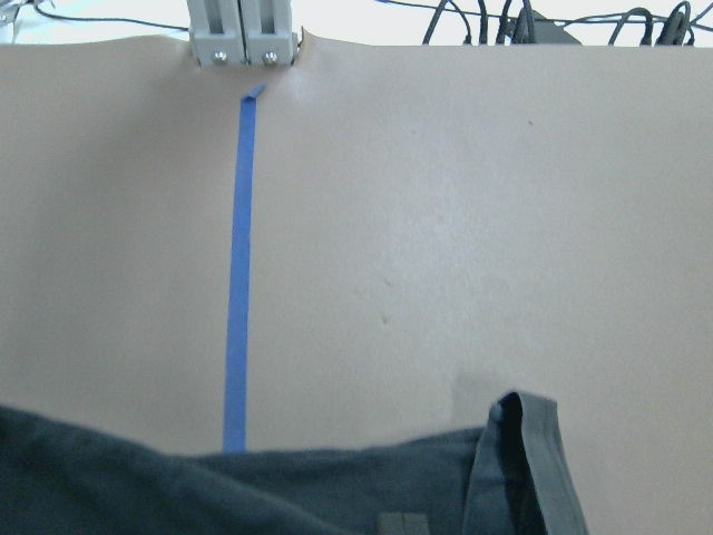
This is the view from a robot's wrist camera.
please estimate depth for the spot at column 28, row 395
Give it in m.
0.231 meters

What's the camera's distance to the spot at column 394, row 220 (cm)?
29.4 centimeters

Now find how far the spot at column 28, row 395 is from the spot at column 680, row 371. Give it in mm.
311 millimeters

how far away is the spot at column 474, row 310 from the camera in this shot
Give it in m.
0.268 meters

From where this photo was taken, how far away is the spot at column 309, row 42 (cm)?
35.7 centimeters

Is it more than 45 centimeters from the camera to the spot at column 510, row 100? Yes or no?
no

